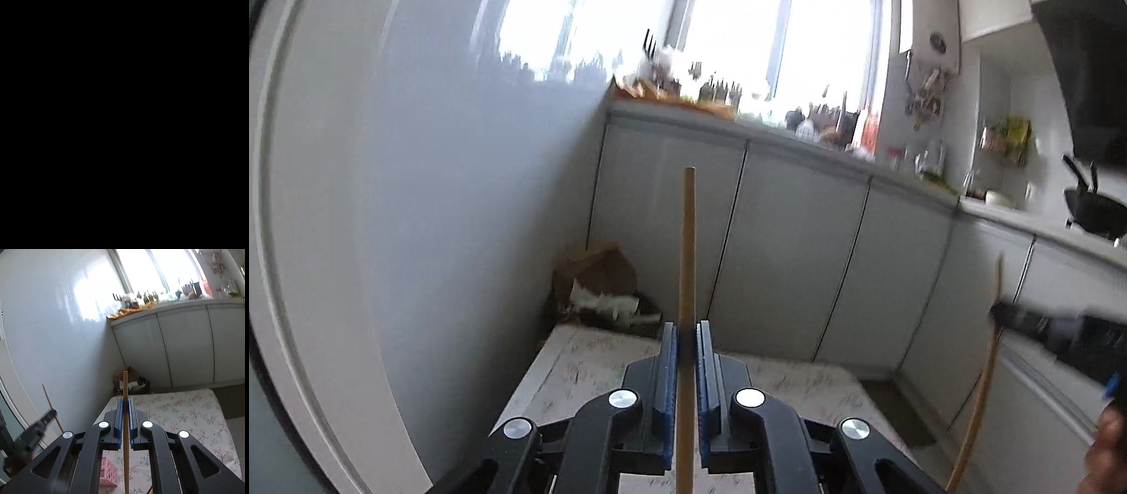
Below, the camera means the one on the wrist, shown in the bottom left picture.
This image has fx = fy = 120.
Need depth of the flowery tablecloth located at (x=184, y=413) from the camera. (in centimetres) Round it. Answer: 41 centimetres.
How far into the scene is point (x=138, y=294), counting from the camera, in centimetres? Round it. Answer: 123 centimetres.
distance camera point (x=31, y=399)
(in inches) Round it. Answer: 15 inches.
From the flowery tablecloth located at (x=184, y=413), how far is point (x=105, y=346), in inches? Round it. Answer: 28 inches.
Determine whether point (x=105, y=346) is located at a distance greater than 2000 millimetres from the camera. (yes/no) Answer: No.
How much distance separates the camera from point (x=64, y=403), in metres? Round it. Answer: 0.52 metres.
